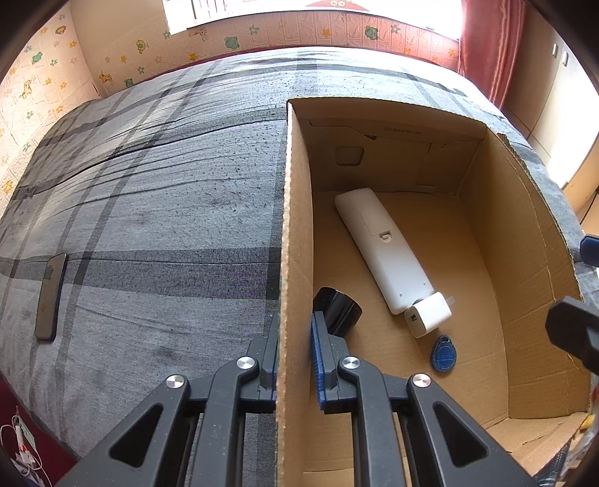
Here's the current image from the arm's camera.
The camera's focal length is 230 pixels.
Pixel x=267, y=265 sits 215 millimeters from the camera.
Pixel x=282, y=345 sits 76 millimeters from the camera.
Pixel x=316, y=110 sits 172 millimeters from the camera.
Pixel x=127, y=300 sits 203 millimeters from the camera.
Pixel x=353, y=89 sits 399 millimeters from the camera.
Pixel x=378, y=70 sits 464 millimeters from the camera.
